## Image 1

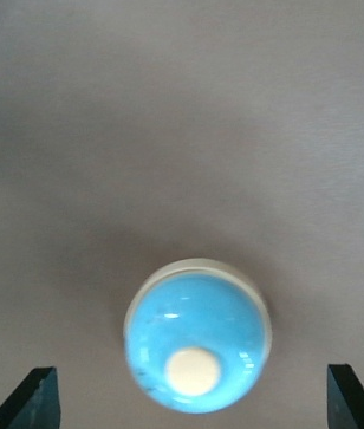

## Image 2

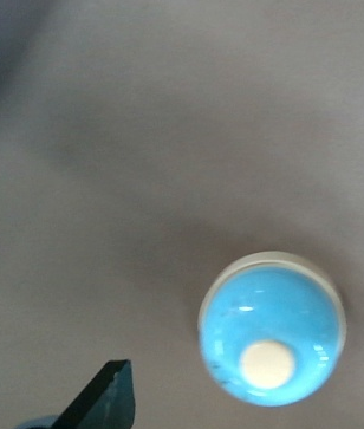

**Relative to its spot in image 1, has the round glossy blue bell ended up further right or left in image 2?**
Right.

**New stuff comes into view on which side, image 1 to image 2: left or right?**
Left.

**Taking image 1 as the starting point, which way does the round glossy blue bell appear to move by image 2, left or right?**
Right.

